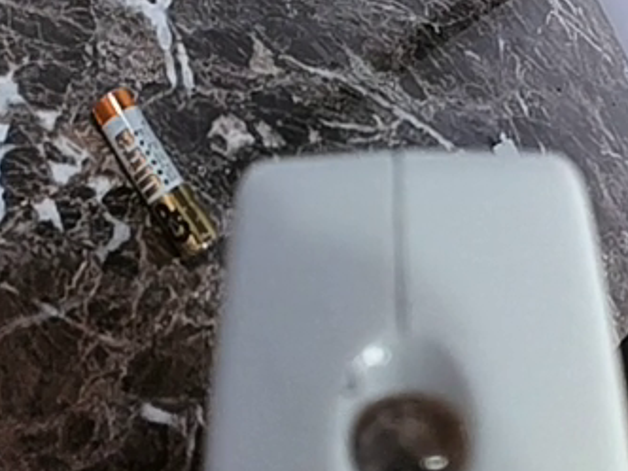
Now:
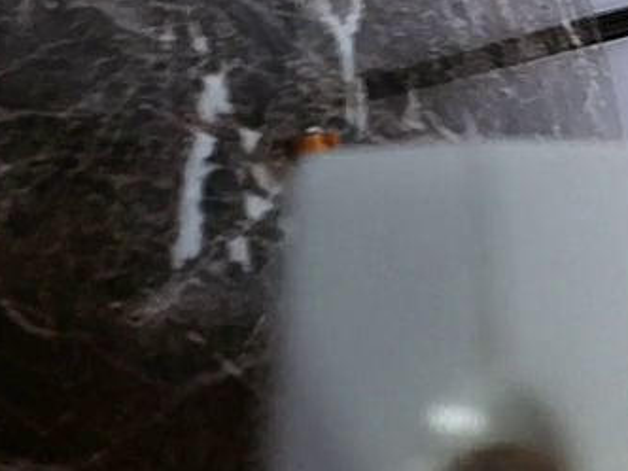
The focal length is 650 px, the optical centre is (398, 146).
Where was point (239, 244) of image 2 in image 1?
[46, 206]
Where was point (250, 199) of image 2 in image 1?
[55, 167]
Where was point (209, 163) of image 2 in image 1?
[5, 145]
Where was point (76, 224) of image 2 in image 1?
out of view
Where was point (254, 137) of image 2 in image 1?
[52, 116]
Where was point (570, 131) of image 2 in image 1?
[525, 43]
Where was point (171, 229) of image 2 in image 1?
out of view
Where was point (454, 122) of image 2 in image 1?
[327, 59]
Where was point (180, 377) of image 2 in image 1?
out of view
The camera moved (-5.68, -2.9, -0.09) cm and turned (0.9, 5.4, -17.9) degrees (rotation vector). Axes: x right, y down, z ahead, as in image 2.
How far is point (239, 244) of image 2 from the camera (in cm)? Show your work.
Match in image 1: (46, 206)
Lens distortion: too large to triangulate
Depth by eye ≈ 11.7 cm
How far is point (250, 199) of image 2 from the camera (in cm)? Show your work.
Match in image 1: (55, 167)
Lens distortion: too large to triangulate
Depth by eye ≈ 12.3 cm
